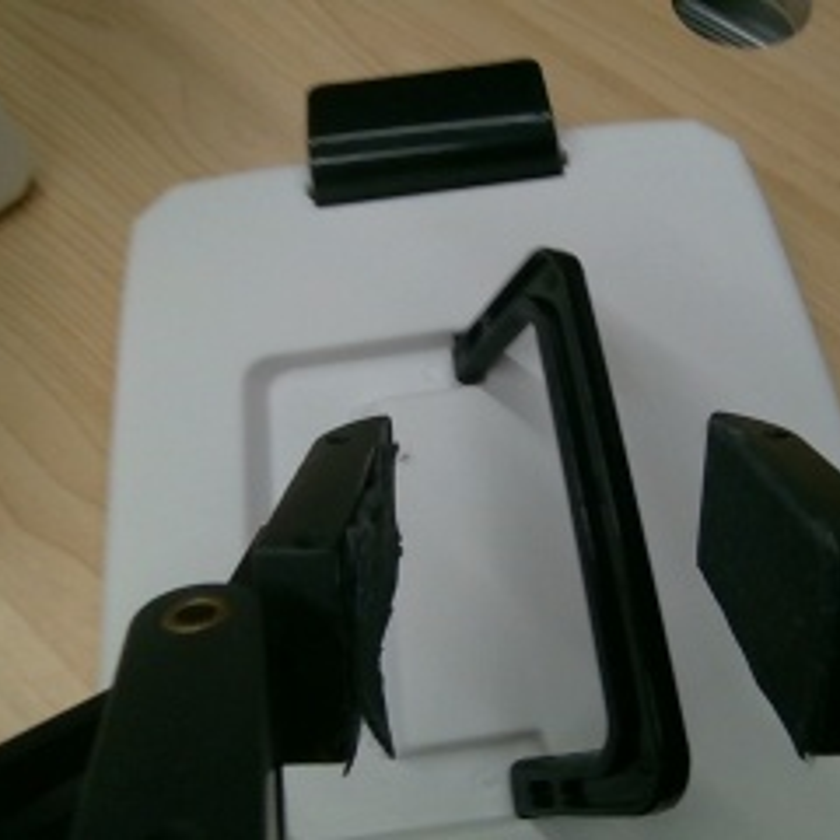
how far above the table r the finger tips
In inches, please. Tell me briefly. The fingertips are 3.4 inches off the table.
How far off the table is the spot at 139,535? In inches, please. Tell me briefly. The spot at 139,535 is 0.8 inches above the table.
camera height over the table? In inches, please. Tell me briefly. The camera is 7.5 inches above the table.
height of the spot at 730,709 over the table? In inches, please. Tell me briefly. The spot at 730,709 is 0.6 inches above the table.
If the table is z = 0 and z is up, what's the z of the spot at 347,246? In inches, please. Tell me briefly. Relative to the table, the height of the spot at 347,246 is 1.0 inches.
